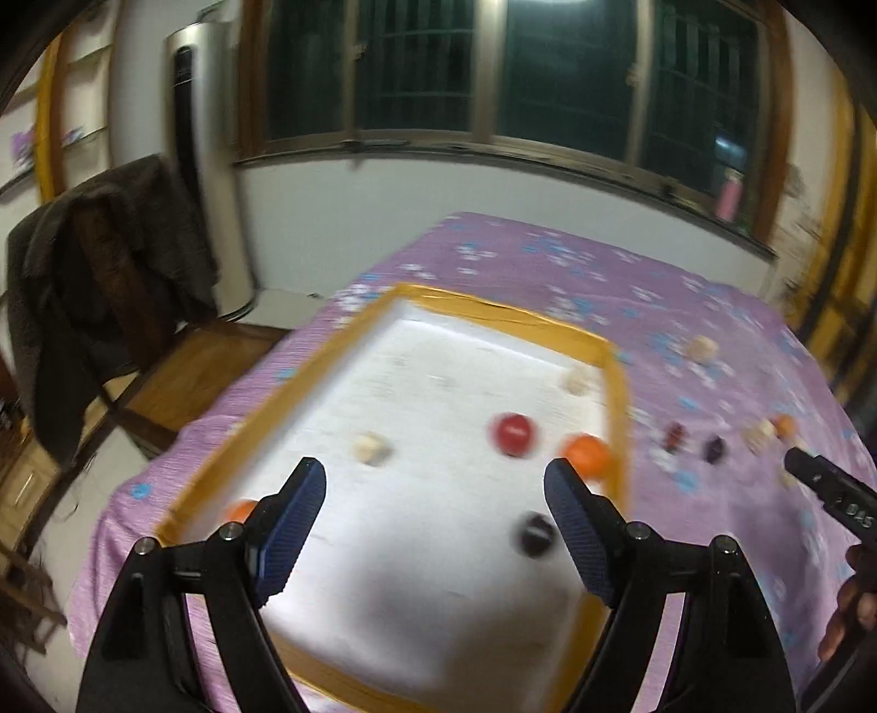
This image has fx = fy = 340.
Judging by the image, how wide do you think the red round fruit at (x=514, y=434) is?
approx. 3.3 cm
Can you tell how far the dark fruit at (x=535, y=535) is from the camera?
approx. 16.7 cm
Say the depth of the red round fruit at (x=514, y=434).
approx. 21.7 cm
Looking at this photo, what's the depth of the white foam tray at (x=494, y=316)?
approx. 31.4 cm
